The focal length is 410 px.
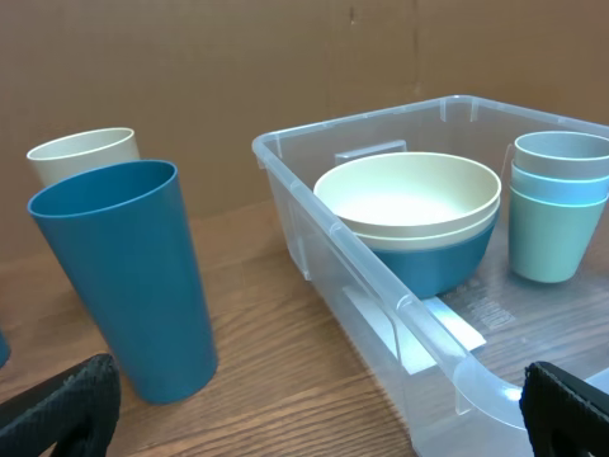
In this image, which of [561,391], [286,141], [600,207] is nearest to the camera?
[561,391]

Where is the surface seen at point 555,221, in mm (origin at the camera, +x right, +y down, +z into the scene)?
(204, -6, 324)

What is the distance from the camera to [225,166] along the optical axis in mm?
594

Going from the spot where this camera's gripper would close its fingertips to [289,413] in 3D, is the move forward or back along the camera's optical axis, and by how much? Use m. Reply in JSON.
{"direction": "forward", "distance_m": 0.200}

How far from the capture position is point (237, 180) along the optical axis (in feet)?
1.994

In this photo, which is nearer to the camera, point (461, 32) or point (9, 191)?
point (9, 191)

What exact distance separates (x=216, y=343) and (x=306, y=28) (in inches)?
16.35

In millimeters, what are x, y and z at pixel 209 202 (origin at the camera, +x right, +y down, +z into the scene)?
(-137, -38, 610)

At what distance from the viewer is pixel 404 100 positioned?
2.073ft

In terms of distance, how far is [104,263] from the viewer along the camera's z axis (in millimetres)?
249

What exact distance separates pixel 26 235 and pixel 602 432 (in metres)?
0.640

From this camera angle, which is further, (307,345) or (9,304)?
(9,304)

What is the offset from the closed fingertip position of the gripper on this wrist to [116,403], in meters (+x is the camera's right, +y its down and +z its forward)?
(-0.047, 0.007, 0.002)

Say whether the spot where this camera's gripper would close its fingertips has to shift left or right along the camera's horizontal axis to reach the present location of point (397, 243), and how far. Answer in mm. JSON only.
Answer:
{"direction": "right", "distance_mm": 69}

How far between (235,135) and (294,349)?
0.338m

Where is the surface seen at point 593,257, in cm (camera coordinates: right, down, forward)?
(27.2, 2.7, 37.3)

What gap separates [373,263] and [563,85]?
0.711 metres

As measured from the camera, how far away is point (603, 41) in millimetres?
696

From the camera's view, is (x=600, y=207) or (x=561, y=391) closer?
(x=561, y=391)

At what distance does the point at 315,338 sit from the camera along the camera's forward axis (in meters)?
0.358

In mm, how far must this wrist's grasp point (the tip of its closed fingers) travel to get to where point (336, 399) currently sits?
224

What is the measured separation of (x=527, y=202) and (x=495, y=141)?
0.150m

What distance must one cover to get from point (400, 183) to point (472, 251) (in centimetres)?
13.3

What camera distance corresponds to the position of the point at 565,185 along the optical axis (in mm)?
307

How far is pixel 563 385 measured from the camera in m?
0.078

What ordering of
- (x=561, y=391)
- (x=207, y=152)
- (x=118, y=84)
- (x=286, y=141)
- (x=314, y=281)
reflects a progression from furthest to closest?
1. (x=207, y=152)
2. (x=118, y=84)
3. (x=286, y=141)
4. (x=314, y=281)
5. (x=561, y=391)

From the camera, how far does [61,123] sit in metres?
0.511
